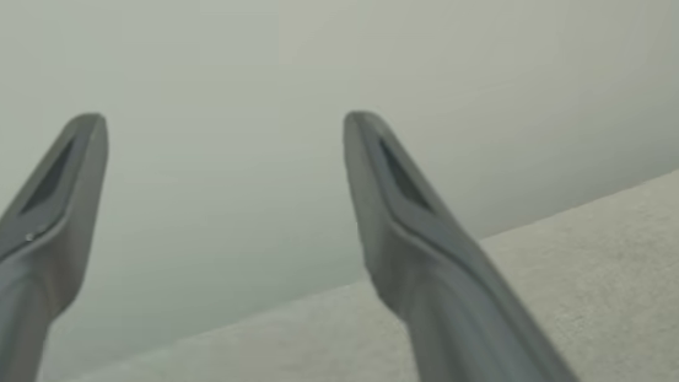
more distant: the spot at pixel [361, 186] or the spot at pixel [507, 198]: The spot at pixel [507, 198].
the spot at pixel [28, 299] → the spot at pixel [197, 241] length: 0.578 meters.
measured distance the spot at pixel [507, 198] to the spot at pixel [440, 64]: 0.198 meters.
